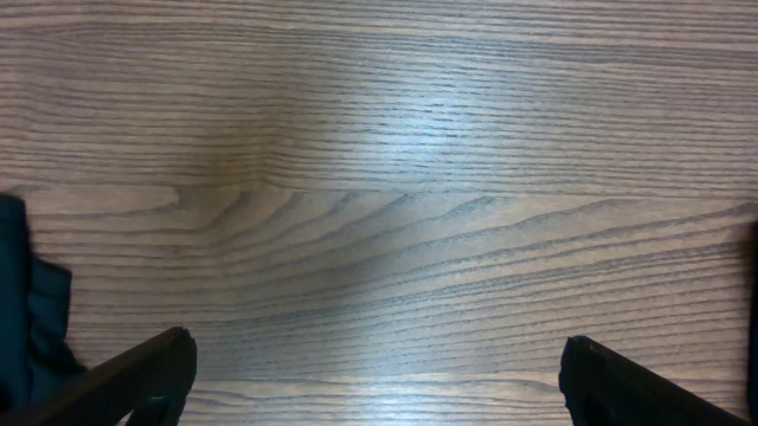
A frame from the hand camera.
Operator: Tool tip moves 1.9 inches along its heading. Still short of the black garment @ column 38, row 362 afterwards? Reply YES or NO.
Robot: YES
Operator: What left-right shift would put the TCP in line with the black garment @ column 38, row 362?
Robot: It comes to 194 millimetres left.
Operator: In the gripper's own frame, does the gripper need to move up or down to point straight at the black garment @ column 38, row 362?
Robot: The gripper should go down.
